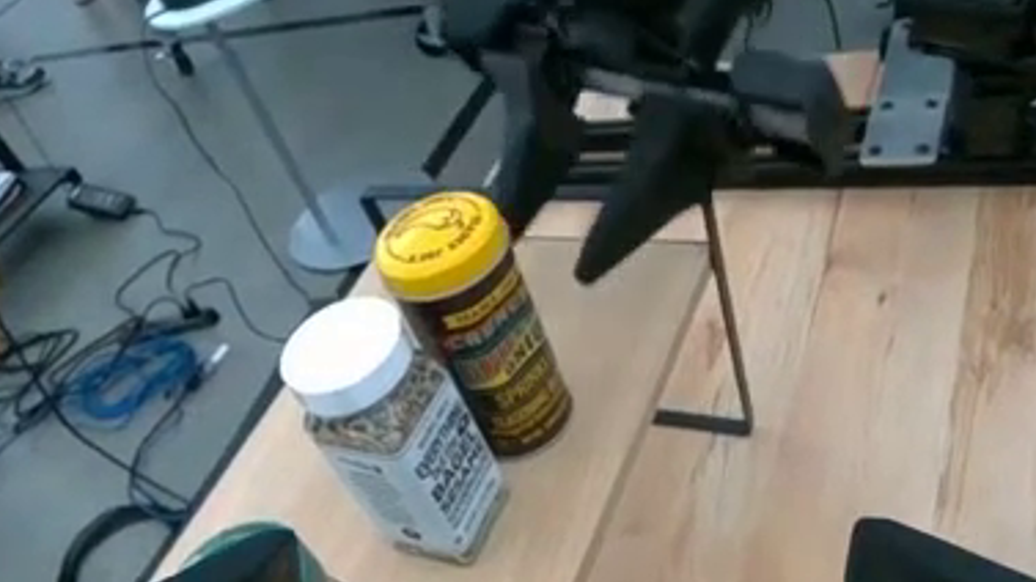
How far is the jar seen at (391, 426) from me, looking through this camera?
(a) 20.9 centimeters
(b) 30.4 centimeters
Answer: (b) 30.4 centimeters
Quick check: width of the yellow lid?
(a) 6.9 centimeters
(b) 4.9 centimeters
(c) 9.8 centimeters
Answer: (b) 4.9 centimeters
How wide must the gripper open to fit around the jar seen at (391, 426)?
(a) 3.0 centimeters
(b) 1.7 centimeters
(c) 5.2 centimeters
Answer: (c) 5.2 centimeters
